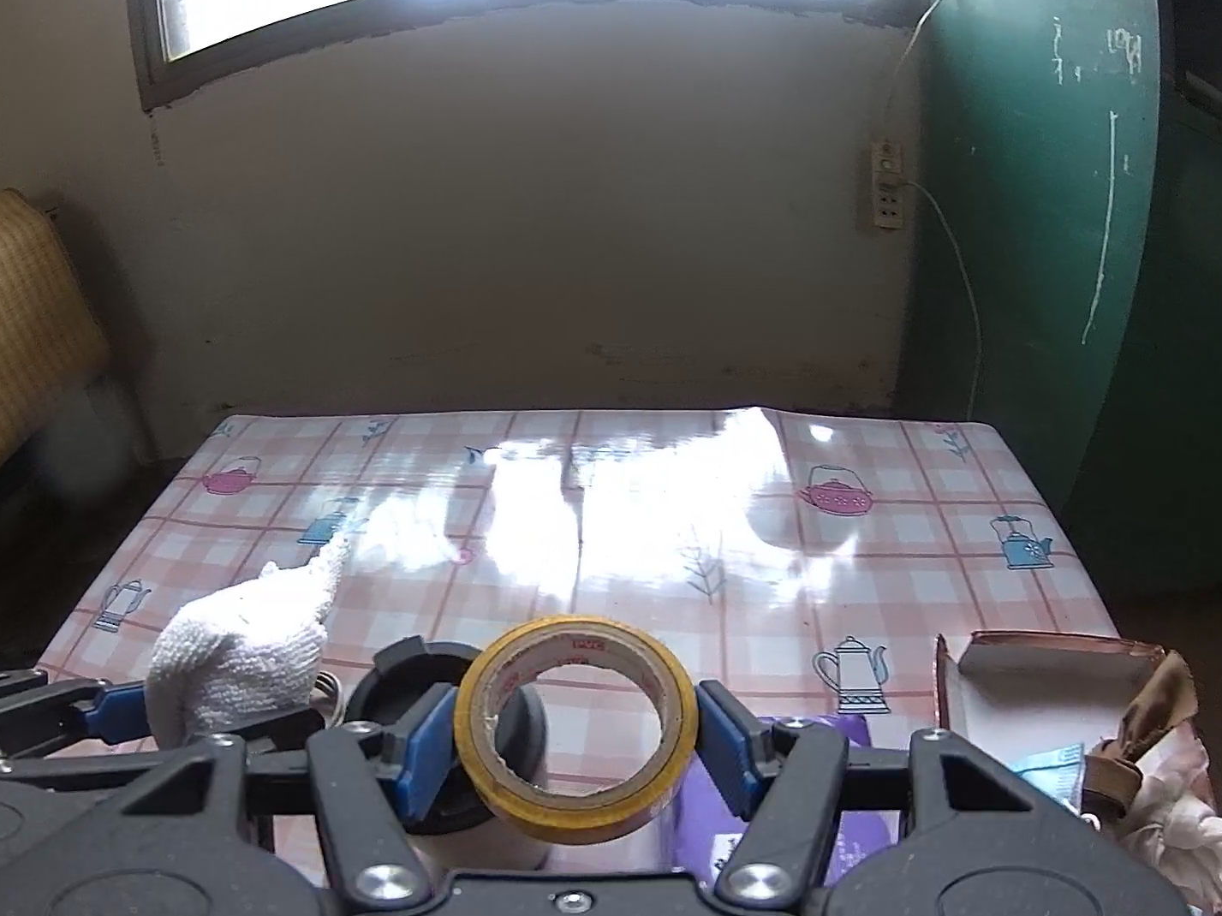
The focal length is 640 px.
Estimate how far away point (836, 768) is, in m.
0.079
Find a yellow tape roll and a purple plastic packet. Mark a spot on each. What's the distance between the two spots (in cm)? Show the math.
Yellow tape roll: at (534, 647), depth ≈ 14.2 cm
Purple plastic packet: at (706, 829), depth ≈ 23.3 cm
Gap across the image ≈ 11.0 cm
Depth gap = 23.3 - 14.2 = 9.1 cm
Straight-line distance = sqrt(gap across the image^2 + depth gap^2) = sqrt(11.0^2 + 9.1^2) = 14.3 cm
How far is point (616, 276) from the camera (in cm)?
105.3
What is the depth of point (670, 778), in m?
0.119
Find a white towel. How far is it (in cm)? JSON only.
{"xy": [239, 651], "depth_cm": 16.2}
